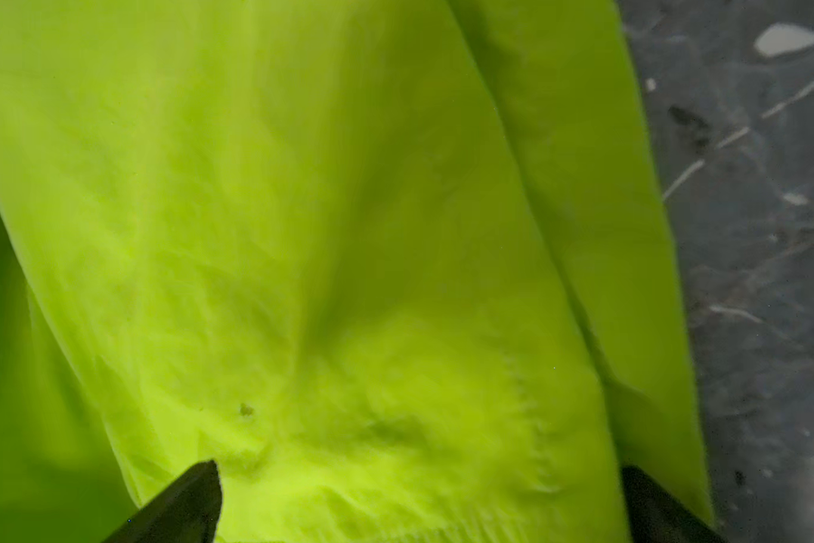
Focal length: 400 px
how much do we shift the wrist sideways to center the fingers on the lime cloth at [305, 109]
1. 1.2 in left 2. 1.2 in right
1. 1.2 in left
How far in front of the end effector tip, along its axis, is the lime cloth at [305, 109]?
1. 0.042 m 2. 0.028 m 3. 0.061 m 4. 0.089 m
3. 0.061 m
